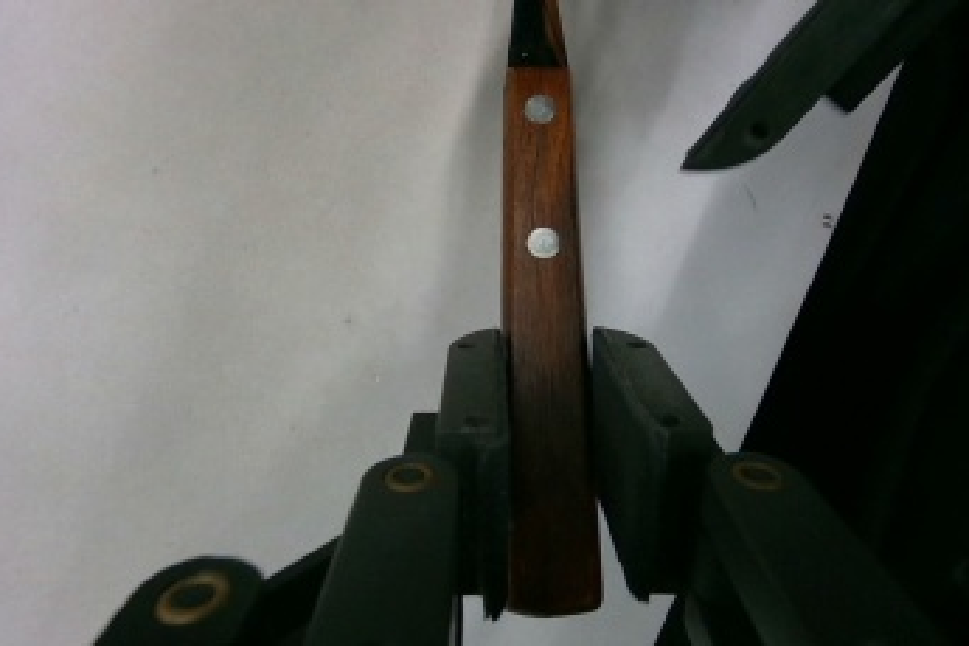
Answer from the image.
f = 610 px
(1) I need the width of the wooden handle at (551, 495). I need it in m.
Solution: For the wooden handle at (551, 495), the width is 0.01 meters.
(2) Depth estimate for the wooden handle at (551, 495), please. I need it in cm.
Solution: The wooden handle at (551, 495) appears at a camera distance of 8 centimeters.
